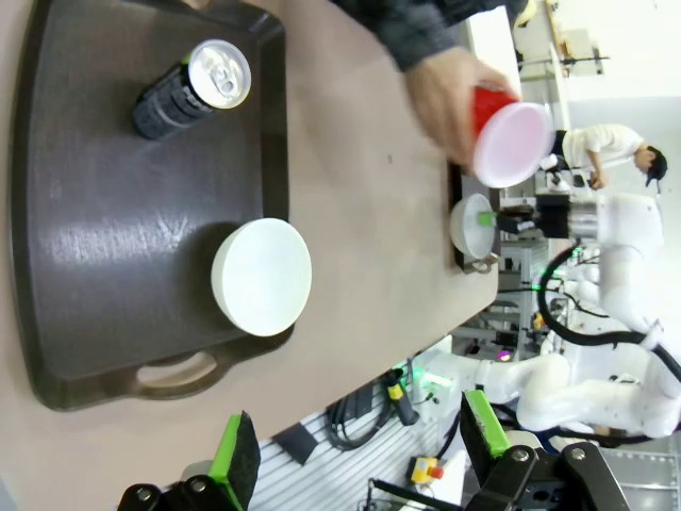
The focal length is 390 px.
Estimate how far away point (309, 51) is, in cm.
46.3
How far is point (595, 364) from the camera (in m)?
2.19
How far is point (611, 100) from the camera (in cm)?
286.3
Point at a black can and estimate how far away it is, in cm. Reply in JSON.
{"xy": [209, 82], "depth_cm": 23.7}
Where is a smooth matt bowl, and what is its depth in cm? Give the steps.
Location: (261, 276)
Endpoints: (261, 219), (261, 335)
Size in the image = 335 - 219 = 116 px
Physical size ≈ 10.9 cm
Distance from the camera = focal length · physical size / size in the image = 390 · 10.9 / 116 = 36.6 cm
